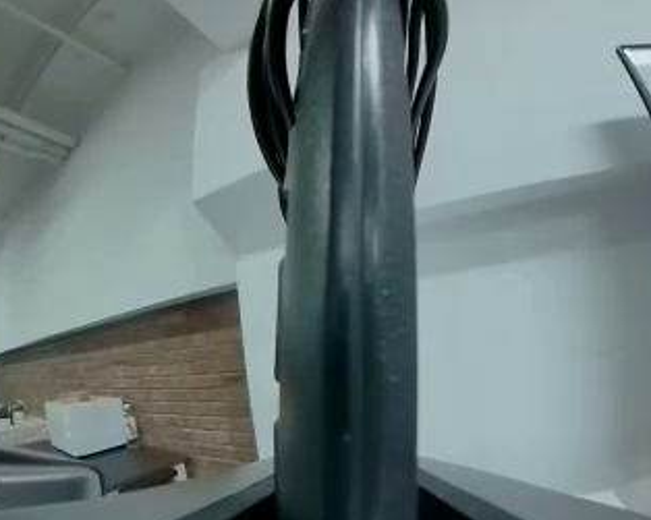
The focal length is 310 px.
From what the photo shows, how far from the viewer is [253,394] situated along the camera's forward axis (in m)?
0.883

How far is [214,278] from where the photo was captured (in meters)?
1.106

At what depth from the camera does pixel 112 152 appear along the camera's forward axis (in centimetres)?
169.7

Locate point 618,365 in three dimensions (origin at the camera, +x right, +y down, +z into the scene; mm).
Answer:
(766, 263, 583)

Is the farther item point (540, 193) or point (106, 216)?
point (106, 216)

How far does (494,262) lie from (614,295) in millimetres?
348

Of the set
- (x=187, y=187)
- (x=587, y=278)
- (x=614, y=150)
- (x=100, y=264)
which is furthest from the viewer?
(x=100, y=264)

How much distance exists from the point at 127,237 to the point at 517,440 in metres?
1.779

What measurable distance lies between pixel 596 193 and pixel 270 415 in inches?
44.47

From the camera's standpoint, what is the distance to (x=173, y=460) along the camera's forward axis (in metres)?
1.171

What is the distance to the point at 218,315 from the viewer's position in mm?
1259

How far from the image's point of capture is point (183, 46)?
1560mm

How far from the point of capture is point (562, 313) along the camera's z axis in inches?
26.86

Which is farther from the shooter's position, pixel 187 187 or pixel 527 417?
pixel 187 187

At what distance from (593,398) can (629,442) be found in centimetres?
17.6

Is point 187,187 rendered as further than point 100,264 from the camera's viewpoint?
No

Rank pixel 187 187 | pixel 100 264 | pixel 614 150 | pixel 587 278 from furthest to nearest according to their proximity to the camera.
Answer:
pixel 100 264
pixel 187 187
pixel 587 278
pixel 614 150

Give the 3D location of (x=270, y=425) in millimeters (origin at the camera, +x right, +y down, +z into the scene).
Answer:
(-170, 478, 839)

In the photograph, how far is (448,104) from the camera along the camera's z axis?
2.524 ft

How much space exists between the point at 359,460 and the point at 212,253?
1.155m

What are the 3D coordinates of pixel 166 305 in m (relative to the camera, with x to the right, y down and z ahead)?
(-0.699, 0.187, 1.318)

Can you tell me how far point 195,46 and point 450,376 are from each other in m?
1.928

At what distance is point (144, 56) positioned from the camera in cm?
179.2
